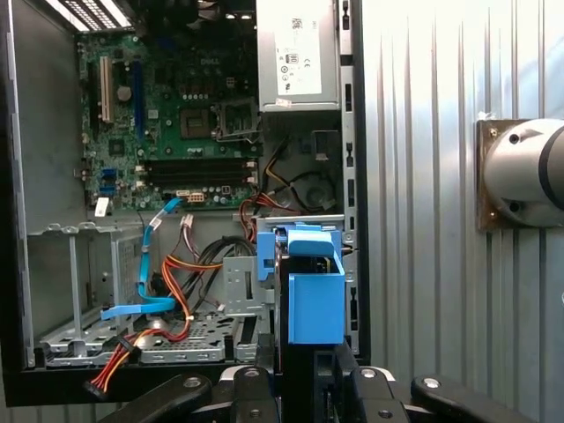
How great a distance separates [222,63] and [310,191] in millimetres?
214

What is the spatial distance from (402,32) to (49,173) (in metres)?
0.507

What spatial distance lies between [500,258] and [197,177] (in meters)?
0.458

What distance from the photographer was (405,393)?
0.353ft

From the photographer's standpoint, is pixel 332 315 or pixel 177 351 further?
pixel 177 351

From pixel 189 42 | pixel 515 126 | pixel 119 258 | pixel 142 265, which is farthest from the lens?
pixel 515 126

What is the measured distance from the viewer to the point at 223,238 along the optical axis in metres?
0.446

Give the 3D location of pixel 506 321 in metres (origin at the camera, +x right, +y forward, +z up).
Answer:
(0.336, 0.517, -0.158)

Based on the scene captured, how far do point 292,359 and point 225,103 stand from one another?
411mm

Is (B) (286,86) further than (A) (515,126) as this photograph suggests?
No

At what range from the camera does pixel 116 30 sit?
0.465 meters

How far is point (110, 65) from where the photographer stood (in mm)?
469

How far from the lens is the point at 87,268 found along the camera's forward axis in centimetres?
48.9

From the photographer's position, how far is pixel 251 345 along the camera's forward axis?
1.141 feet

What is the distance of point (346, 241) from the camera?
33.9cm

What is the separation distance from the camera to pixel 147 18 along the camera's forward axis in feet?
1.288

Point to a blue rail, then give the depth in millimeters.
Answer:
(316, 304), 122 millimeters

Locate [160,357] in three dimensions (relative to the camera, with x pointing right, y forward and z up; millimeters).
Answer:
(-119, 339, -138)
